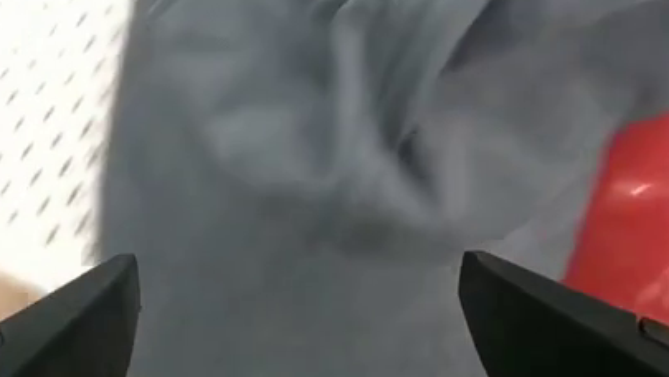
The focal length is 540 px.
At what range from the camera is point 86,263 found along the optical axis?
19.2 cm

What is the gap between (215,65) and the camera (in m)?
0.174

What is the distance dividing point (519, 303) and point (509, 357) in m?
0.011

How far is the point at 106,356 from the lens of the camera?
0.083m

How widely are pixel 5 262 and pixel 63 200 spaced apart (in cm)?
3.1

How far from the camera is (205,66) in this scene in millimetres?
174

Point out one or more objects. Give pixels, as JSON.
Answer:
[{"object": "hat", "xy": [365, 144]}]

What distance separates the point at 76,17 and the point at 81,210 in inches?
3.19

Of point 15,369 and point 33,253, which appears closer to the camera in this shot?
point 15,369

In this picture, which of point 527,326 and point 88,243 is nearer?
point 527,326

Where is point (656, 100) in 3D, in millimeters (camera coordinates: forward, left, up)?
(195, -106, 29)

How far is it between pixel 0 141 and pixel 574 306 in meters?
0.200

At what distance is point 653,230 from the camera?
0.688 ft

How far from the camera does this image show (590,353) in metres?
0.078

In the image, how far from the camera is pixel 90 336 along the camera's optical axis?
3.00 inches

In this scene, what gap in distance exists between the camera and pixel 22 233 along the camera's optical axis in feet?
0.621

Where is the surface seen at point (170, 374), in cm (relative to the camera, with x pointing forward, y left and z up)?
(17.5, 5.5, -6.2)

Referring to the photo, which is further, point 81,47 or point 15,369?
point 81,47
